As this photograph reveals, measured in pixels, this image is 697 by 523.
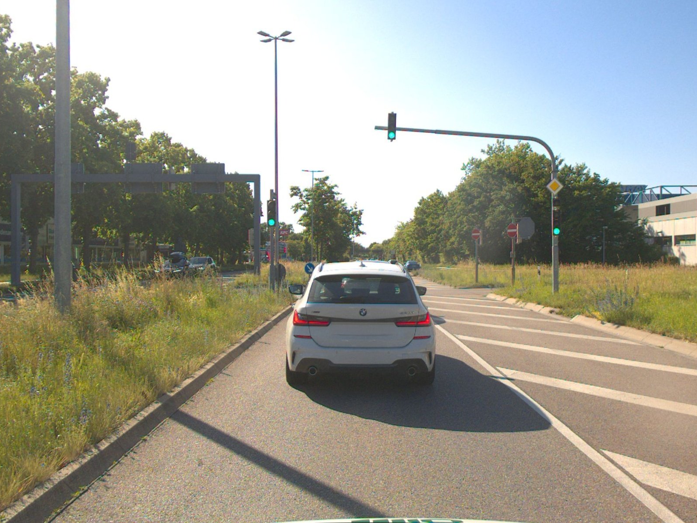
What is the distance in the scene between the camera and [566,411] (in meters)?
7.14

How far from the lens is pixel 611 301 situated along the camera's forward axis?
659 inches

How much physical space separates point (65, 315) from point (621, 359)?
8509mm

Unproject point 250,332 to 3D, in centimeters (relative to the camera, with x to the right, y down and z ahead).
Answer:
(-186, 129, 1345)

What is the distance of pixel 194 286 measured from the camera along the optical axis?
1915 centimetres

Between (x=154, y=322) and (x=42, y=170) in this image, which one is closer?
(x=154, y=322)

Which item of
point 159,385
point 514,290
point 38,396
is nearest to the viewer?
point 38,396

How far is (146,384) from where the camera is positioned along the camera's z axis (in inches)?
283

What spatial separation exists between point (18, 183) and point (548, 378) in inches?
1467

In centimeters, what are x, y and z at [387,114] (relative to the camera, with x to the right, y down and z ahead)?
(128, -452, 2264)

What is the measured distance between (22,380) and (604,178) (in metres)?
78.4

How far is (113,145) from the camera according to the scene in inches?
2422

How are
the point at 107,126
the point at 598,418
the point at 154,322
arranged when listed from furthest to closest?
the point at 107,126 → the point at 154,322 → the point at 598,418

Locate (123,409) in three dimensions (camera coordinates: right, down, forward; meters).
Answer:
(-1.99, 1.25, 6.31)

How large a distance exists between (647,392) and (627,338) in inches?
241

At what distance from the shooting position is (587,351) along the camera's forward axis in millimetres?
11950

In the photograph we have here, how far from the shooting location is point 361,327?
25.1ft

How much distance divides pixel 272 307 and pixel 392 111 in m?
8.00

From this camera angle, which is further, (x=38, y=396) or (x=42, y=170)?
(x=42, y=170)

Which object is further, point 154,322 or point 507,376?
point 154,322

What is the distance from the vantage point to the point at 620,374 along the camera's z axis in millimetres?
9528

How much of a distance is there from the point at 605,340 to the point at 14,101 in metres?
37.6

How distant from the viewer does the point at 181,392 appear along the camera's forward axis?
7602 mm
